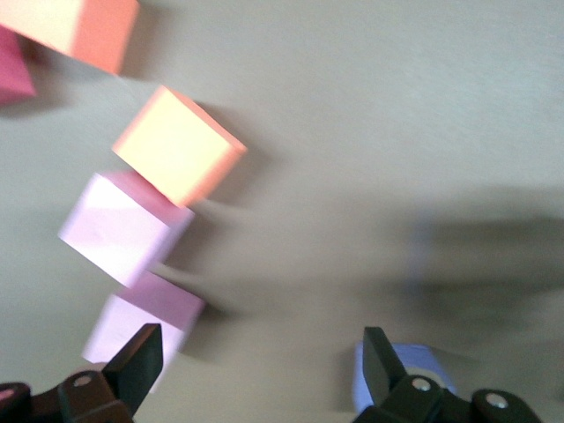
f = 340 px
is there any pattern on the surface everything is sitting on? no, plain grey with soft shadows
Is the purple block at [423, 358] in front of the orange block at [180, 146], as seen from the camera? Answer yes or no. No.
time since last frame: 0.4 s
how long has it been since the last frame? 0.4 seconds
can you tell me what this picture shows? a robot gripper's black fingers over a grey surface with several orange, pink, purple and blue blocks scattered on it.
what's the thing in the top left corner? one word block
